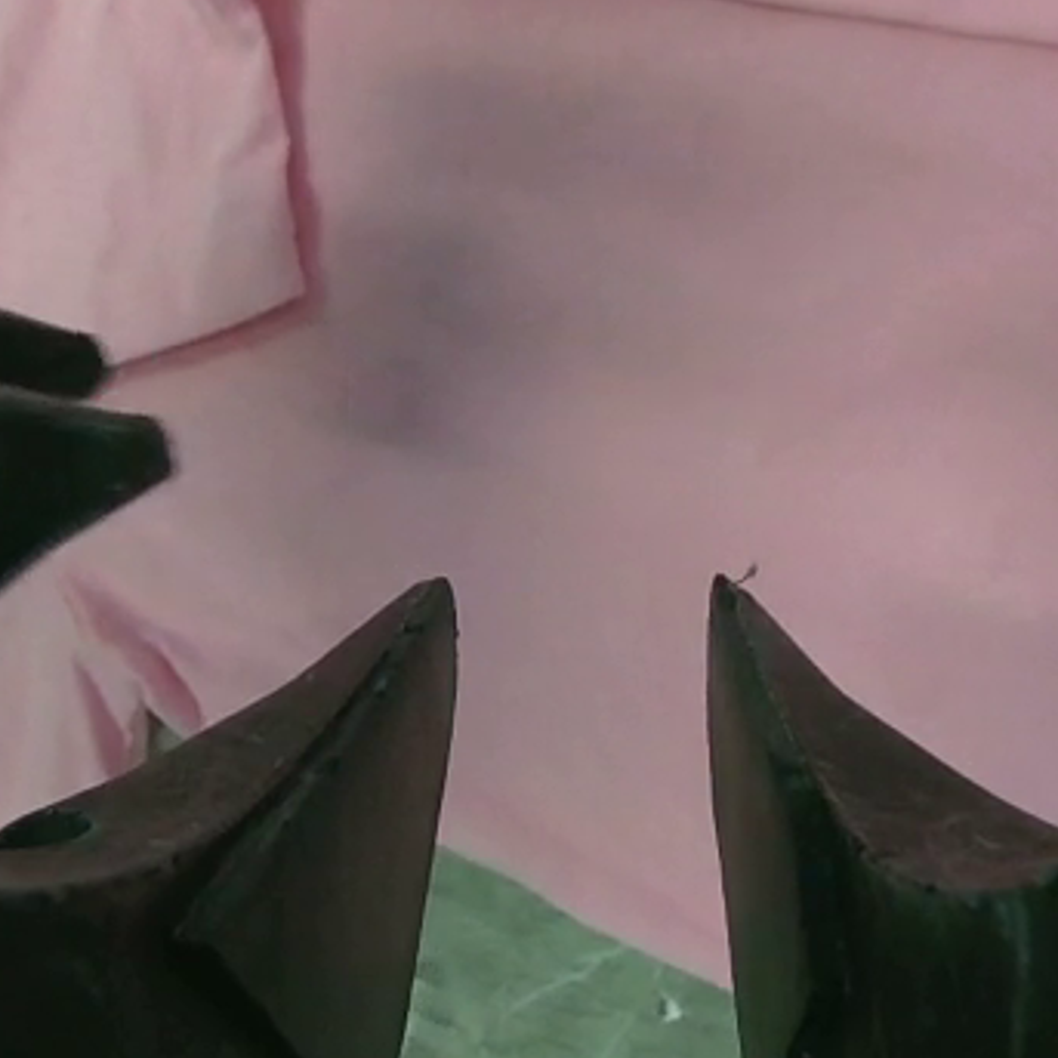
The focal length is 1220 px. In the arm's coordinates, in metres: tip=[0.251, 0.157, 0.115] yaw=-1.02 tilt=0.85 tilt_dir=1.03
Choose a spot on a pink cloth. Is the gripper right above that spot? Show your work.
Pink cloth: pixel (982, 183)
Where the gripper would land: (849, 488)
Gap right in the image ~ 0.023 m
Gap up in the image ~ 0.059 m
Image right, in the arm's axes = (cos(yaw), sin(yaw)) = (cos(-1.02), sin(-1.02)) = (0.523, -0.852)
Image up, in the arm's axes = (-sin(yaw), cos(yaw)) = (0.852, 0.523)
Move = gap right * image right + gap up * image up = 0.023 * (0.523, -0.852) + 0.059 * (0.852, 0.523) = (0.062, 0.011) m
Target = tip + move = (0.251, 0.157) + (0.062, 0.011) = (0.313, 0.168) m
Distance to move = sqrt(0.062**2 + 0.011**2) = 0.063 m
Lined up (within 0.02 m)? 0.063 >= 0.02, so no
